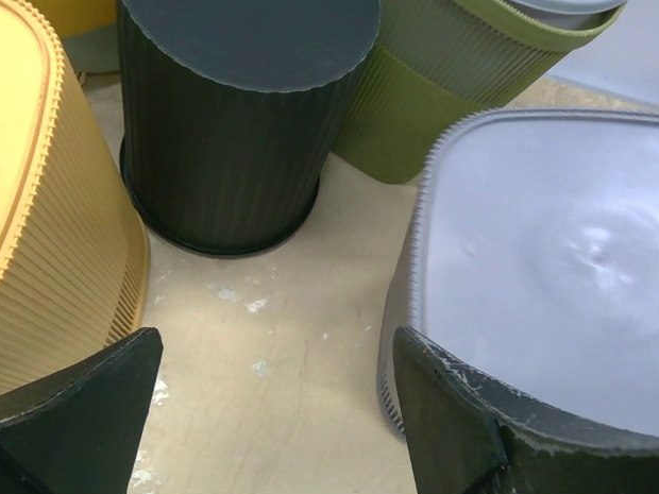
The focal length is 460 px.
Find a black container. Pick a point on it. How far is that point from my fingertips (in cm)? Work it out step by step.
Where the fingertips would meet: pixel (279, 334), depth ≈ 14.8 cm
Black container: pixel (240, 68), depth ≈ 29.0 cm
Ahead = object depth - fingertip depth = 29.0 - 14.8 = 14.2 cm
Right of the fingertips ≈ -3.1 cm
Down from the fingertips ≈ -14.5 cm
Distance = √(ahead² + right² + down²) = √(14.2² + (-3.1)² + (-14.5)²) = 20.5 cm
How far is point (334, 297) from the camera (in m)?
0.549
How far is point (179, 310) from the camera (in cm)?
50.3
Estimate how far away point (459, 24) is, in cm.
34.6
